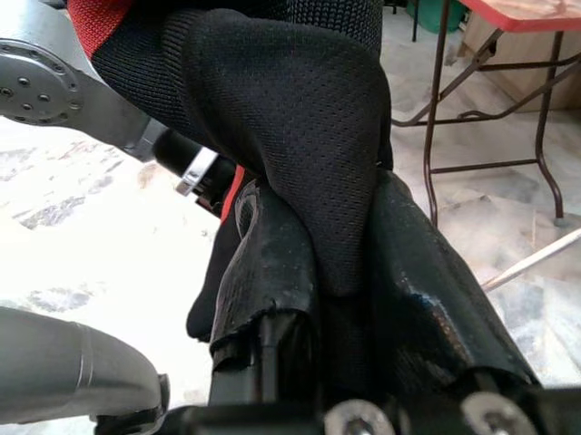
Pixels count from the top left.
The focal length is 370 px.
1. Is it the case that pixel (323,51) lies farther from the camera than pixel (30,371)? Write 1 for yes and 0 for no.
0
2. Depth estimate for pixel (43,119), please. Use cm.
23.3
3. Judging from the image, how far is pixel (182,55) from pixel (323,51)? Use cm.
3.1
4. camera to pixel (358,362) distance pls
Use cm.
6.3
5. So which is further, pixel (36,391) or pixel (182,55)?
pixel (36,391)
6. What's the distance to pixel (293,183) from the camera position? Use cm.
6.3
